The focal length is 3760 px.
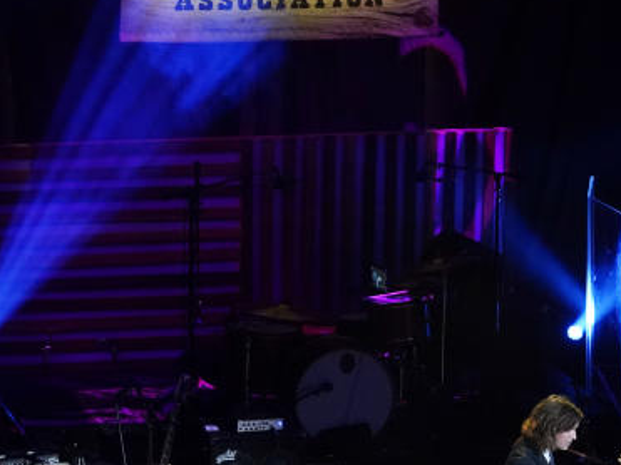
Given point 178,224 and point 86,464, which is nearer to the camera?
point 86,464

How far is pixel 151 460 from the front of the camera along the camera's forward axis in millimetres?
23493

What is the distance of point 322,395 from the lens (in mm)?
25464

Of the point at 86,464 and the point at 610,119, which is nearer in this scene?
the point at 86,464

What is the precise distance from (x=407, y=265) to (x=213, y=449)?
5.63m

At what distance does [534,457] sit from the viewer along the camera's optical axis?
16.9 meters

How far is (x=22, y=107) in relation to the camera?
28865 mm

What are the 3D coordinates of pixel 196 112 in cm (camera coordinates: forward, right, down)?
(2922, -88, -93)

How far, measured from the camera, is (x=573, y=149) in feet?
96.2

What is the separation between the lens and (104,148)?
28970mm

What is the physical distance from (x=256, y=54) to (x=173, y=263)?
175cm

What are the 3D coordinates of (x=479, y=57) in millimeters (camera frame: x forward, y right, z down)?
(29357, 1321, -1368)

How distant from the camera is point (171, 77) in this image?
29.1m

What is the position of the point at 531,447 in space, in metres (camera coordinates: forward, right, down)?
(16.97, 1.00, 0.97)

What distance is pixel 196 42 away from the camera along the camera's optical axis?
28793 millimetres

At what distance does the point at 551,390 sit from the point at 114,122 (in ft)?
13.2

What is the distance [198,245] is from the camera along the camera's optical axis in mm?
28766

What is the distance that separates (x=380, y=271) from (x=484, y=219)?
2.11 metres

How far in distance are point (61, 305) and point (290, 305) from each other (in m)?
2.07

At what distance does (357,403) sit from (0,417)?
289cm
